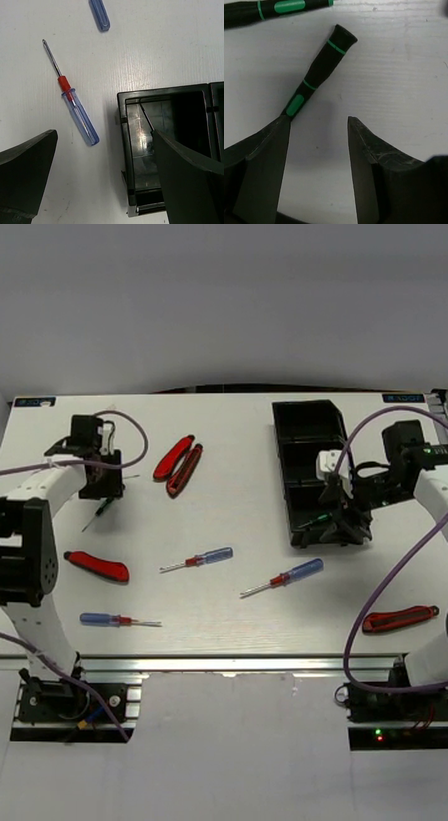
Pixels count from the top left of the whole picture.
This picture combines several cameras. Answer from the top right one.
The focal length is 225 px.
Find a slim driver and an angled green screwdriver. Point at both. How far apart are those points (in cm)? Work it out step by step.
Slim driver: at (261, 8), depth ≈ 15.0 cm
Angled green screwdriver: at (318, 66), depth ≈ 16.6 cm
Offset in the image plane ≈ 5.3 cm
Depth offset = 16.6 − 15.0 = 1.6 cm
Total distance = √(offset in the image plane² + depth offset²) = √(5.3² + 1.6²) = 5.5 cm
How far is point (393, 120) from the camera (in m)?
0.192
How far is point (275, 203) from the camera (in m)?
0.114
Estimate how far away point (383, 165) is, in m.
0.067
